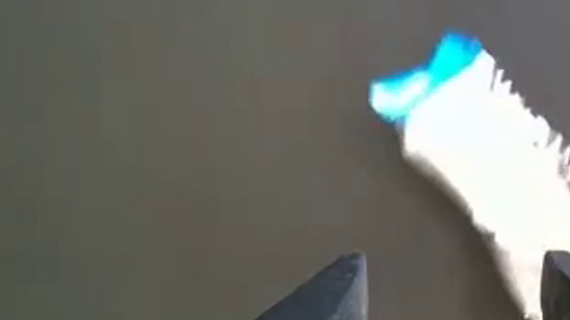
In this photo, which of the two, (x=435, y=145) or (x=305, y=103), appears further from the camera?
(x=305, y=103)

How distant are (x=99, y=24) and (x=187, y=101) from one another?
0.108ft

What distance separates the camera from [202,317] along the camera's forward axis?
0.166m

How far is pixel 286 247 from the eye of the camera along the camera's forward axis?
16.1 cm

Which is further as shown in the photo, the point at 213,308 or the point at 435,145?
the point at 213,308

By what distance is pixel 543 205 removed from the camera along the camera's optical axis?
0.132 meters

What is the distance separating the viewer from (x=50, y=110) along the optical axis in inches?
7.07

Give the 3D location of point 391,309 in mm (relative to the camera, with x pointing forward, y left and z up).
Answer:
(153, -28, -40)

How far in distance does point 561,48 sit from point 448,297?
0.072m

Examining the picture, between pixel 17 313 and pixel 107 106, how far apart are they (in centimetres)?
6.2

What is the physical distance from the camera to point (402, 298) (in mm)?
153

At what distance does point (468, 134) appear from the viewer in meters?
0.136

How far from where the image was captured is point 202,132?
0.168 meters

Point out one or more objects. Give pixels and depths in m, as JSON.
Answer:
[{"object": "candy", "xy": [515, 174], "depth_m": 0.133}]

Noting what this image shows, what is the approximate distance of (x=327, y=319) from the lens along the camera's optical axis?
2.94 inches

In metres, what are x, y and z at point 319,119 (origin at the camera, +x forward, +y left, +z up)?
(0.160, -0.010, 0.011)

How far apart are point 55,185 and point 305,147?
2.76 inches

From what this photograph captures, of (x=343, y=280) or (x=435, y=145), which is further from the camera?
(x=435, y=145)
